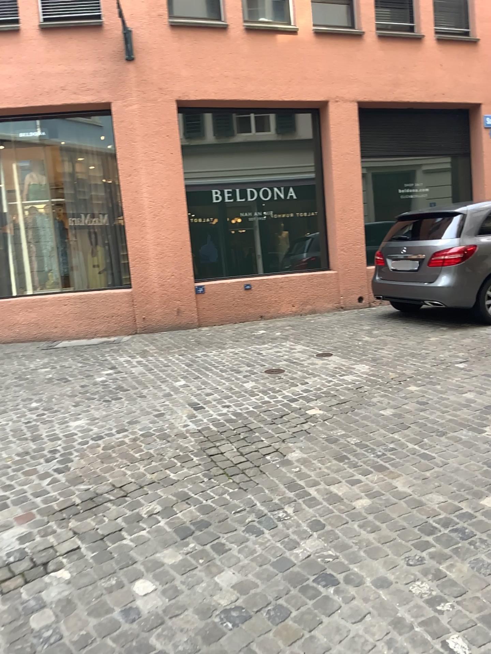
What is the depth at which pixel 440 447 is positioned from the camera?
10.9 ft

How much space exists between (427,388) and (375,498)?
5.87ft

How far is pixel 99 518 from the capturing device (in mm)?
2799

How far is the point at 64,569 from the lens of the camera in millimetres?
2400

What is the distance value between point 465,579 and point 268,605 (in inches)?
31.4

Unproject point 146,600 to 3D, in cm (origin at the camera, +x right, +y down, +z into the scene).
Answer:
(-39, 112, 217)

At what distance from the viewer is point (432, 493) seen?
9.25 ft

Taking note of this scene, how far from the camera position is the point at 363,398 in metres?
4.33

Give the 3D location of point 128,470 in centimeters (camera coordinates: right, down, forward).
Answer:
(-71, 92, 333)

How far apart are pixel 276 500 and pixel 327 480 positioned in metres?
0.35

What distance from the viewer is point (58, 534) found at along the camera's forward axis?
2678 mm

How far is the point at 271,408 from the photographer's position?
4293mm

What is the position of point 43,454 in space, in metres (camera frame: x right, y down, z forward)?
(-1.33, 0.89, 3.59)

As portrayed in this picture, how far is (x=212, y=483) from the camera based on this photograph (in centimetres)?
313

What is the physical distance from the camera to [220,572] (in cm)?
232

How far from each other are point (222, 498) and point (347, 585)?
925 millimetres
